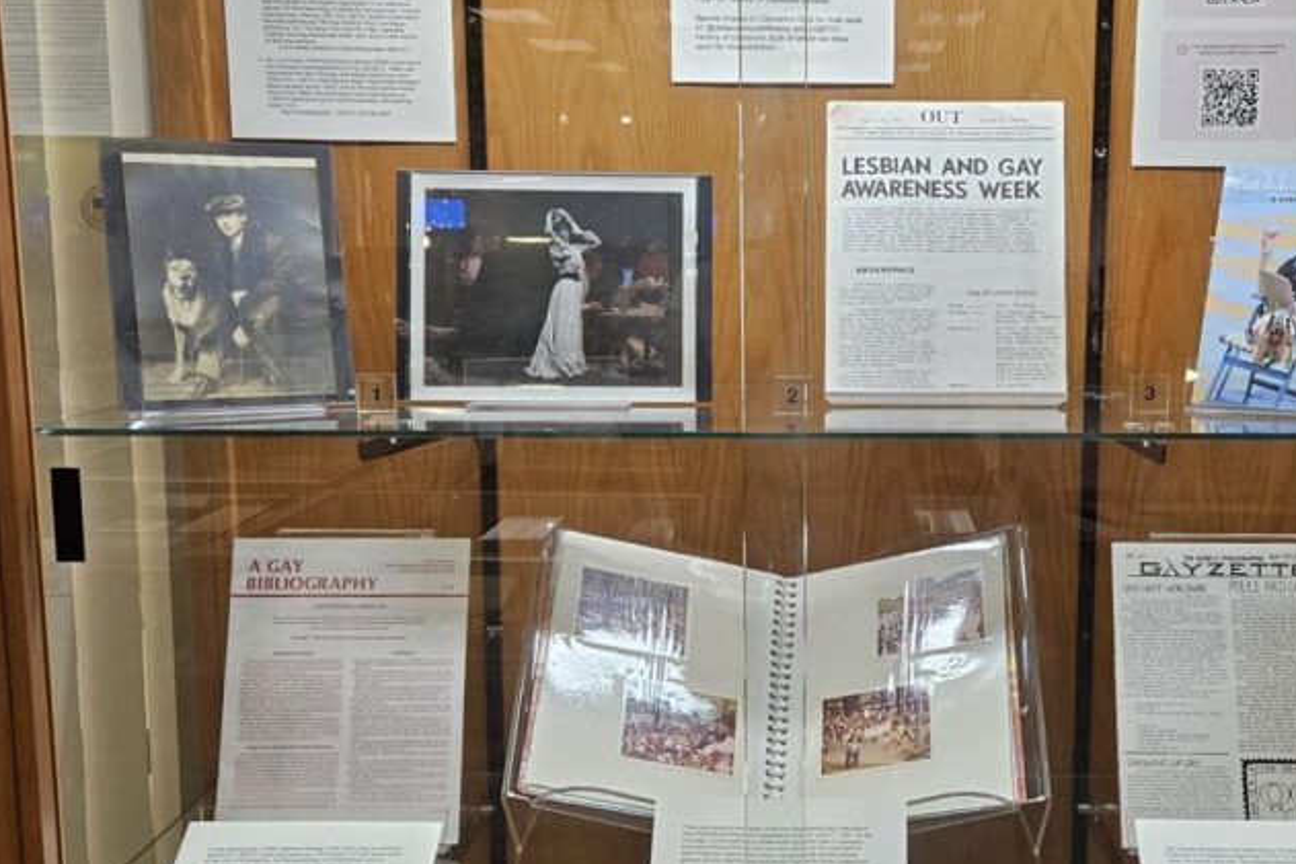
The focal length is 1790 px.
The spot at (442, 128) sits 1.74 m from the camera.
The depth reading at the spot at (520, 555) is 1.79 m.
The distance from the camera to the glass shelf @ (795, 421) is 1.62 m.
